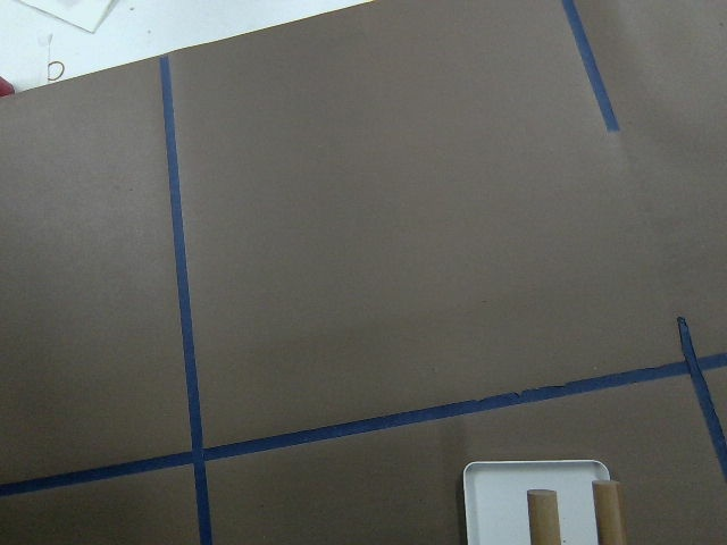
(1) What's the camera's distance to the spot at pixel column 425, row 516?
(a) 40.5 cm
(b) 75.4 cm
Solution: a
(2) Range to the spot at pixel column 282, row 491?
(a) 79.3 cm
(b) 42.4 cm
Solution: b
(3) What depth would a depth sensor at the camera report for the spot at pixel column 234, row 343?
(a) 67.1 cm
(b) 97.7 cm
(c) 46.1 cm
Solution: c
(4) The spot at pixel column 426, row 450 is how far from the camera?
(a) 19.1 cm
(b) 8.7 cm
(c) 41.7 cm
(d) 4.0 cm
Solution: c
